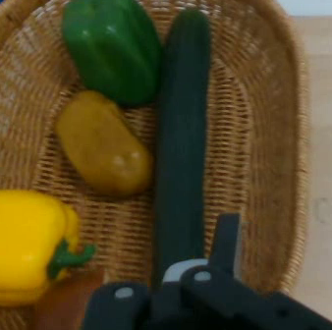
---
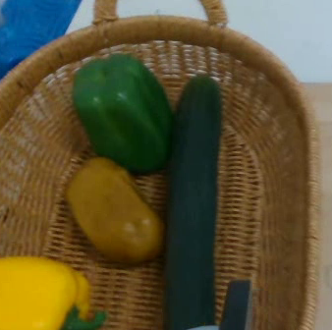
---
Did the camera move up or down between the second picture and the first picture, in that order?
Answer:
down
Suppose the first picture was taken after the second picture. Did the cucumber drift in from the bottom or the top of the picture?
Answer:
the bottom
